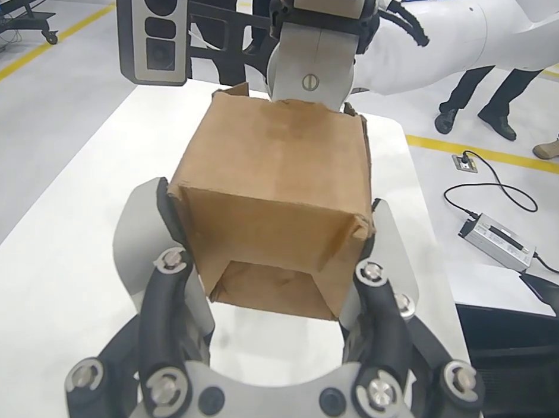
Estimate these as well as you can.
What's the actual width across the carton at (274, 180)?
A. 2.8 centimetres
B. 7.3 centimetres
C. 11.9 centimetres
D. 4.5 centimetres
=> B. 7.3 centimetres
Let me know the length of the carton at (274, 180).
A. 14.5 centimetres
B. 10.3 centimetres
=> B. 10.3 centimetres
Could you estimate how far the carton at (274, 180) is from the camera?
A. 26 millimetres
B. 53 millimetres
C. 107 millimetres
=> C. 107 millimetres
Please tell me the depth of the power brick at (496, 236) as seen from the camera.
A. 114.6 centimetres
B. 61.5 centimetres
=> A. 114.6 centimetres
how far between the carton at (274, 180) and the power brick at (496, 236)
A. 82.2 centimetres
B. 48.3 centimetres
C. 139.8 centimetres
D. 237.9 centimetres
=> C. 139.8 centimetres
